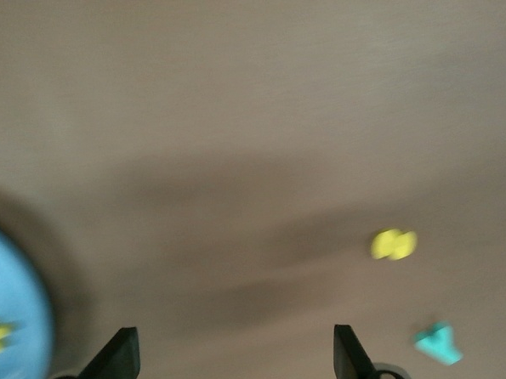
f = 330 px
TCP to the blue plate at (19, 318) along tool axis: 3.0 in
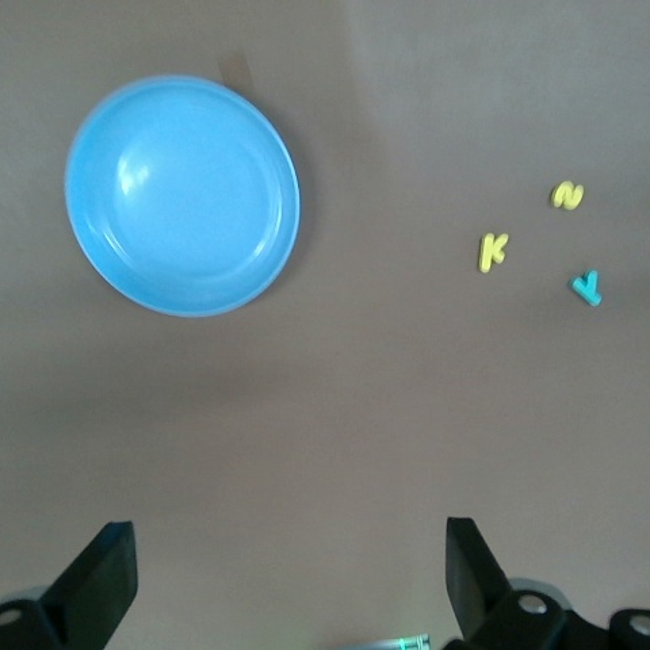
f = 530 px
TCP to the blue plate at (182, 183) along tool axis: 12.3 in
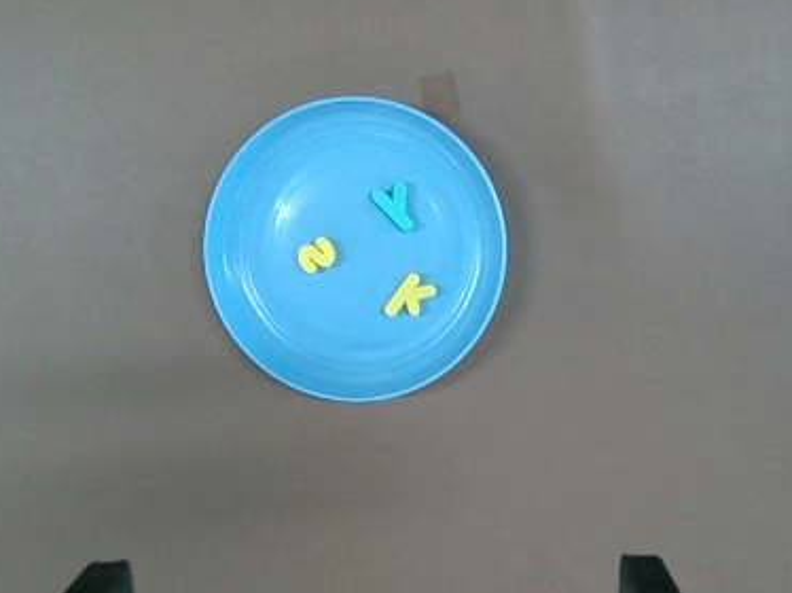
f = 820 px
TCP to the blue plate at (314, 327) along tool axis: 15.4 in
